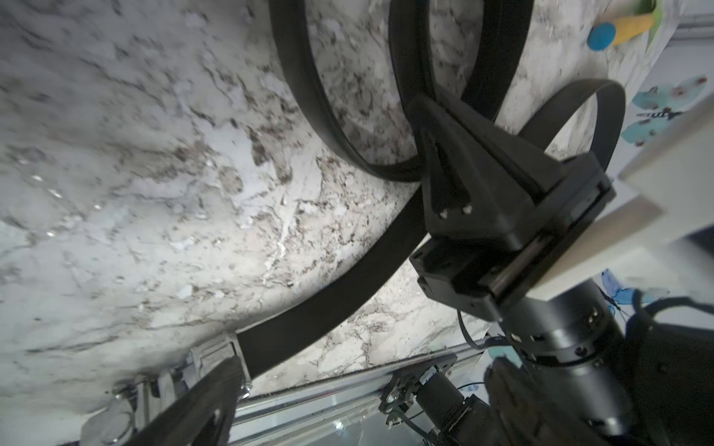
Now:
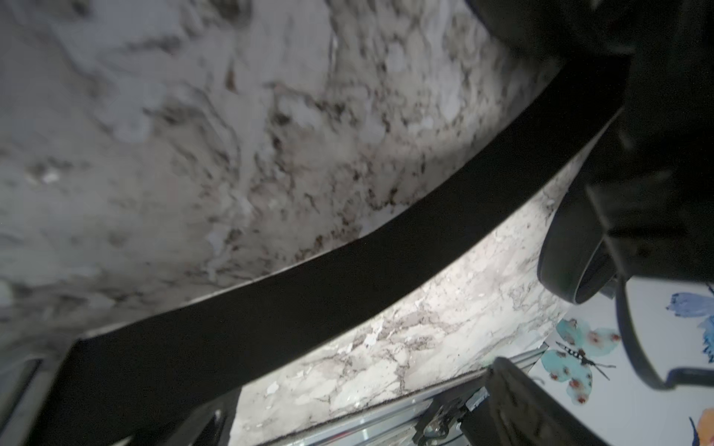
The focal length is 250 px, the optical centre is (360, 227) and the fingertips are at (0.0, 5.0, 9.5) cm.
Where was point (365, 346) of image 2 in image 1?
[340, 326]
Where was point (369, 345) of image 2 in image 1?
[342, 325]
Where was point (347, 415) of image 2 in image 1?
[329, 379]
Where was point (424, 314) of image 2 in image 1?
[378, 306]
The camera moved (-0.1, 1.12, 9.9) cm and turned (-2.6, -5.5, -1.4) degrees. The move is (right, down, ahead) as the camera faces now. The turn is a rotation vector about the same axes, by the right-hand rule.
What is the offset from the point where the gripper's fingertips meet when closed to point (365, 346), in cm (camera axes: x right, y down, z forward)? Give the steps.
Match in image 1: (340, 326)
Lens distortion: small, but non-square pixels can throw off triangulation
Depth by eye ≈ 15.7 cm
Right of the camera ≈ 0.3 cm
Down from the camera ≈ 7.0 cm
Offset = (right, down, depth) − fingertips = (0.3, 7.0, 15.7) − (0.0, 5.0, 9.5) = (0.3, 2.0, 6.2) cm
Is that point where the fingertips would close? no
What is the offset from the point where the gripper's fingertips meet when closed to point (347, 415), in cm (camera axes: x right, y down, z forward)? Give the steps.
Match in image 1: (329, 379)
Lens distortion: small
With the camera's turn undone = (329, 379) rotated by (2.6, 5.5, 1.4) degrees = (350, 362)
Parallax in y = 362 − 415 = -53 px
Pixels from centre = 362 − 227 = 135 px
Depth = (focal length × move down − pixels from centre × move ahead) ÷ parallax = (250 × 1.12 − 135 × 9.9) ÷ (-53) = (280 − 1336.5) ÷ (-53) = -1056.5 ÷ (-53) = 19.9 cm
Right of the camera ≈ -1.0 cm
Down from the camera ≈ 14.0 cm
Offset = (right, down, depth) − fingertips = (-1.0, 14.0, 19.9) − (0.0, 5.0, 9.5) = (-1.0, 9.0, 10.4) cm
Is that point where the fingertips would close? no
